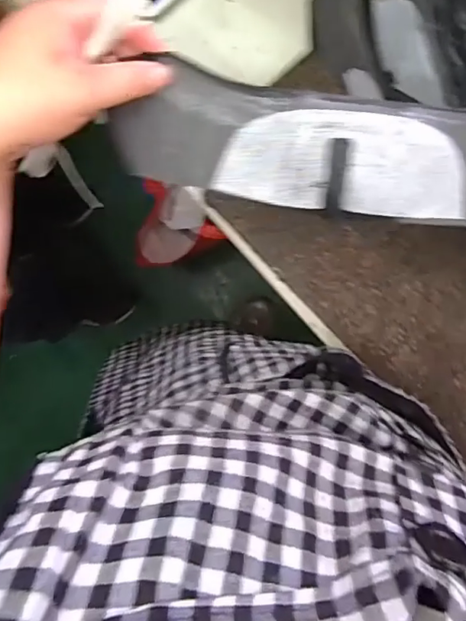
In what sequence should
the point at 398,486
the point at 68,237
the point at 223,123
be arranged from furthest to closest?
the point at 68,237 → the point at 223,123 → the point at 398,486

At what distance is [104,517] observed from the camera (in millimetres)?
213

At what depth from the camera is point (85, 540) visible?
20.4 cm

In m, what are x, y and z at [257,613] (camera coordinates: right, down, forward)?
(0.009, 0.105, 0.198)

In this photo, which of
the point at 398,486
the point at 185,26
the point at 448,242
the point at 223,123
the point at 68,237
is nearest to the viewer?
the point at 398,486

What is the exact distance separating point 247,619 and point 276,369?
0.751 feet

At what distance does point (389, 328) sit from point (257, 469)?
0.326 metres

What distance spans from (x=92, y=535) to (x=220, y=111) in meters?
0.233

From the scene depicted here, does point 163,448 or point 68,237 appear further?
point 68,237

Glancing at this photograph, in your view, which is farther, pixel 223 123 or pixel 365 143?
pixel 223 123

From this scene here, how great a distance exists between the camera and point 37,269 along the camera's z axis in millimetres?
1369

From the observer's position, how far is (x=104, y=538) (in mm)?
208

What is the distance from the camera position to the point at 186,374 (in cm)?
46.3

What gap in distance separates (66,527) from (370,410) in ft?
0.642

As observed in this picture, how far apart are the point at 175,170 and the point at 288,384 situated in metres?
0.162

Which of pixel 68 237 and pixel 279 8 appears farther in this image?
pixel 68 237

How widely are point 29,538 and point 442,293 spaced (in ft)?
1.435

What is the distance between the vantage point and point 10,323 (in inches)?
52.95

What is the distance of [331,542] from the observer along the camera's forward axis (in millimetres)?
230

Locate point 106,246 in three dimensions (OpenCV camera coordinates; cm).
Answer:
(-34.4, -18.3, 143.9)

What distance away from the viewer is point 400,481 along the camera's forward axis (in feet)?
0.856

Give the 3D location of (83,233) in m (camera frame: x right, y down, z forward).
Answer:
(-0.399, -0.212, 1.409)

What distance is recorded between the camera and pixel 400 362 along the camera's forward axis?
1.715ft
